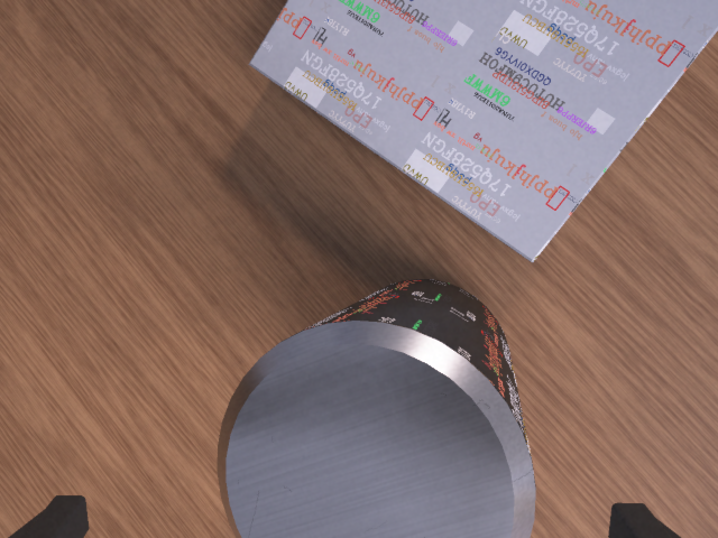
Prompt: Let me check the distance from the box at (490, 91) to the can at (381, 426). Round it.
Response: 0.13 meters

Prompt: If you stretched a string from point (296, 438) straight to point (504, 161), how long would it be? Round it.
Response: 0.13 meters

Prompt: Depth to the can at (381, 426), please. Round it.
Response: 0.11 meters

